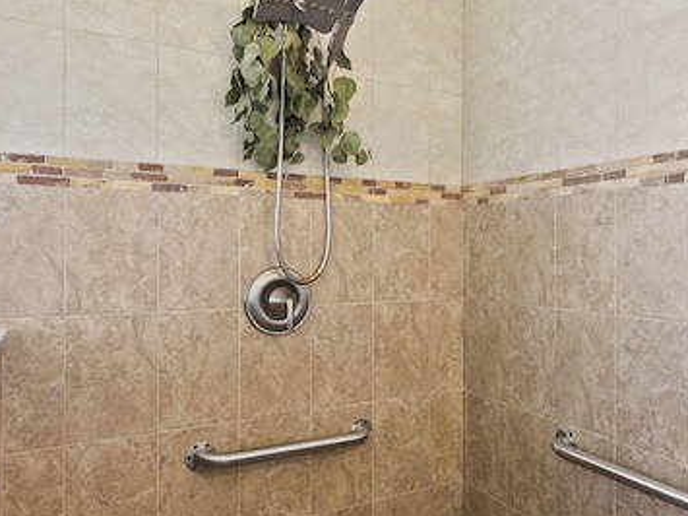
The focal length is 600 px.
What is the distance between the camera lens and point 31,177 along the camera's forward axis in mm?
1332

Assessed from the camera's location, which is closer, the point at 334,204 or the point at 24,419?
the point at 24,419

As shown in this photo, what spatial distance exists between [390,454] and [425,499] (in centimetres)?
18

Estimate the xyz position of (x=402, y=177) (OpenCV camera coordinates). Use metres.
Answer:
(0.17, -0.23, 1.67)

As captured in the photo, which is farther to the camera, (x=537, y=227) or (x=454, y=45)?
(x=454, y=45)

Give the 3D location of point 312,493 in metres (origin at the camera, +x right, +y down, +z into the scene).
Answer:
(-0.07, 0.61, 1.58)

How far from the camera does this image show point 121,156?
1.40 meters

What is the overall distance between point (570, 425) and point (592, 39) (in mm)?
878

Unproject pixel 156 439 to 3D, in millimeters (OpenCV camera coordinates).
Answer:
(-423, 414, 1433)

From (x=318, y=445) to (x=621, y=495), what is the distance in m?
0.72

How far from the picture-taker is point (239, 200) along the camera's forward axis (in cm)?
150

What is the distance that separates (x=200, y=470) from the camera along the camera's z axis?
1.46 metres

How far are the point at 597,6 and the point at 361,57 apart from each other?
62 centimetres

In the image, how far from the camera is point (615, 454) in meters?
1.21

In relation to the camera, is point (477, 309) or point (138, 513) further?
point (477, 309)

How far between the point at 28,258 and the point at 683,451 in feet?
4.47

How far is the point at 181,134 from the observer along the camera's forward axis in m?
1.45

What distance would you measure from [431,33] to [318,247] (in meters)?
0.70

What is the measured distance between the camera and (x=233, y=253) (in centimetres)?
149

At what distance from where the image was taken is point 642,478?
43.8 inches

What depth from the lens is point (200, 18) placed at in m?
1.47
